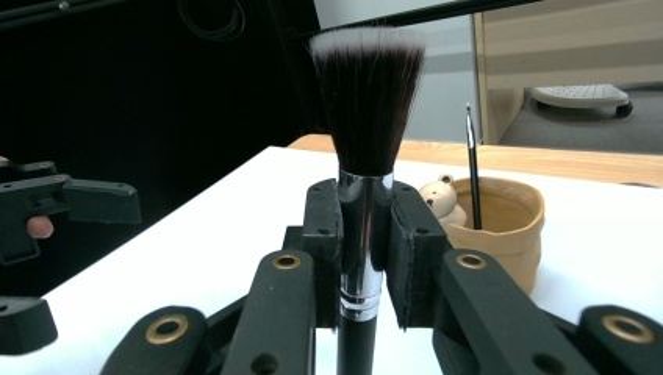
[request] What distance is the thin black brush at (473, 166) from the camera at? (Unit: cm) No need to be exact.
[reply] 26 centimeters from the camera.
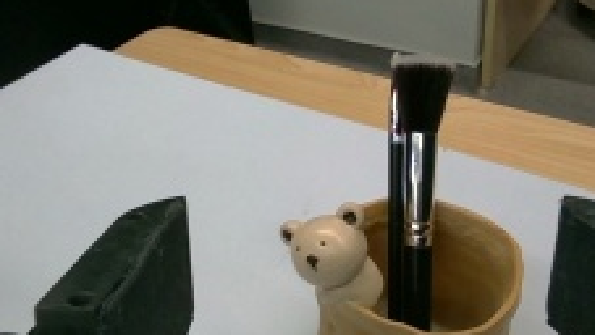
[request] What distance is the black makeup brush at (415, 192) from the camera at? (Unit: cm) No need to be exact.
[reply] 22 centimeters from the camera.
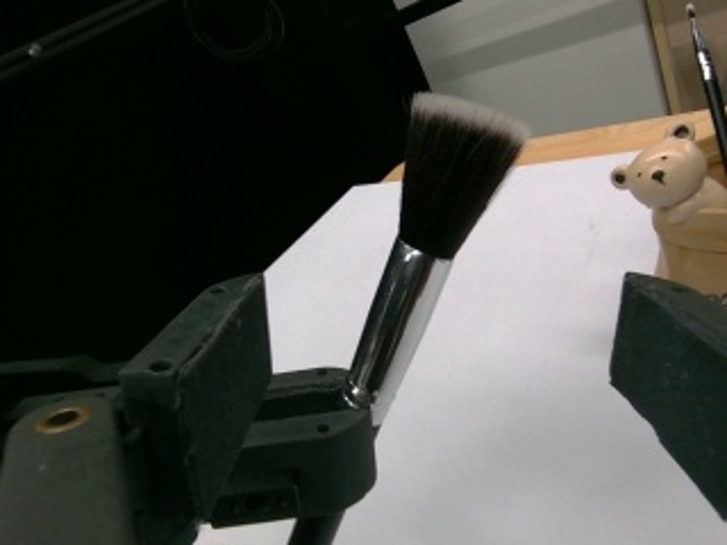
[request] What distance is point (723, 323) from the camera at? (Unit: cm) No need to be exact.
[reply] 7 centimeters from the camera.
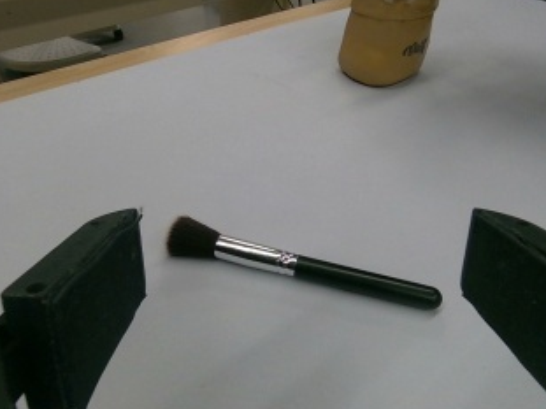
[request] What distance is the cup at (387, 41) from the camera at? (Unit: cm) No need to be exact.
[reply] 33 centimeters from the camera.
